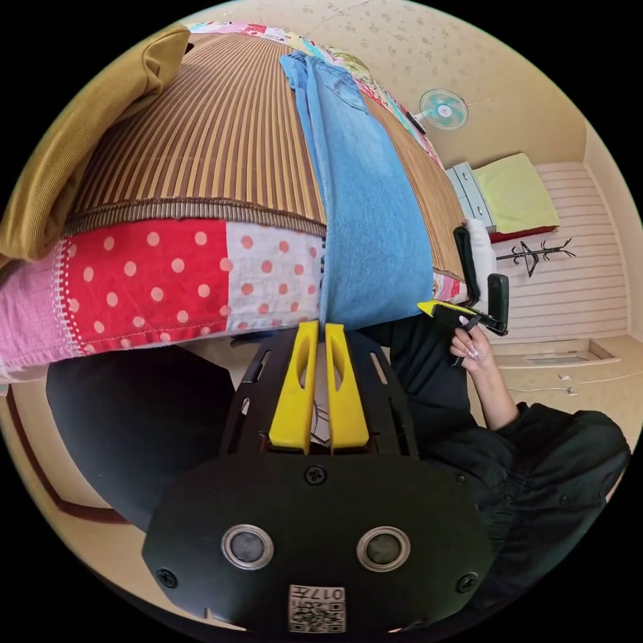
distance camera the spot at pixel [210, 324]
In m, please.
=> 0.152 metres.
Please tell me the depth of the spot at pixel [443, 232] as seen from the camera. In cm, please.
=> 59.1 centimetres.
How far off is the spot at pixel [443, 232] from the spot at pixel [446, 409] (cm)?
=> 63.1 centimetres.
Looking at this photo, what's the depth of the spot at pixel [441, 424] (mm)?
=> 420 millimetres.
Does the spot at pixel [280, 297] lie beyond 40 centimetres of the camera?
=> No.
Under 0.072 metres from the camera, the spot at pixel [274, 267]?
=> No.
